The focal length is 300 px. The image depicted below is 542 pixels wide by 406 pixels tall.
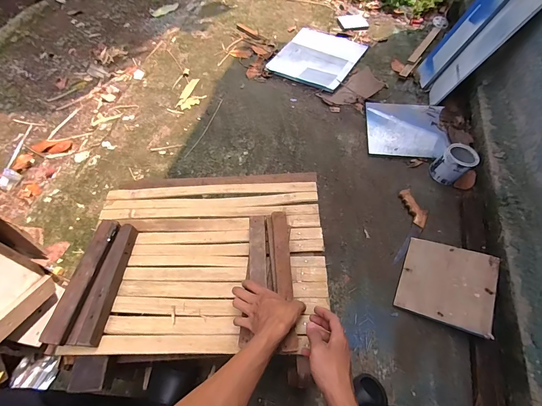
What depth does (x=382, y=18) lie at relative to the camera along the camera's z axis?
1820 millimetres

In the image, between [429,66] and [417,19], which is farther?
[417,19]

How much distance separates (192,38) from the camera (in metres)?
1.79

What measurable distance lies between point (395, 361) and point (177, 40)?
75.60 inches

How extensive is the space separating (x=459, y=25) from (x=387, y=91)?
372 millimetres

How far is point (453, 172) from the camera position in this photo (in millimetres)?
1099

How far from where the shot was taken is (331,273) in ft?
3.32

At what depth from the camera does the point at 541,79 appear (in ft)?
3.24

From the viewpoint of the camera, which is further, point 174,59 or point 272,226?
point 174,59

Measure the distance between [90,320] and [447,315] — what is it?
0.90m

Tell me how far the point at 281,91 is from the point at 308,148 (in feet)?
1.28

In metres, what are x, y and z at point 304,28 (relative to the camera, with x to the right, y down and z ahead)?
(0.195, -1.022, 1.771)

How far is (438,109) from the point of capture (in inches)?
51.90

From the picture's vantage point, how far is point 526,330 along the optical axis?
0.80m

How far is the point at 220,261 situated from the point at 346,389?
13.71 inches

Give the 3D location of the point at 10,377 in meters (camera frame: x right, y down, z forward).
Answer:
(-0.732, 0.491, 0.851)

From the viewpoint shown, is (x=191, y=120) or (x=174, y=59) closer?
(x=191, y=120)

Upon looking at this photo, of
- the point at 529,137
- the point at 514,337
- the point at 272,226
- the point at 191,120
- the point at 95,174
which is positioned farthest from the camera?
the point at 191,120

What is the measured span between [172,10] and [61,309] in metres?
2.12

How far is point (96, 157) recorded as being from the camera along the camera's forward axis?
1328mm

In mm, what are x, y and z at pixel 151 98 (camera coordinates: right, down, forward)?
(-607, -529, 1532)

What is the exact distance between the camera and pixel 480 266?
90.4 cm

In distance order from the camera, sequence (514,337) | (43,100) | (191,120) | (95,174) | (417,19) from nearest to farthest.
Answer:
(514,337)
(95,174)
(191,120)
(43,100)
(417,19)
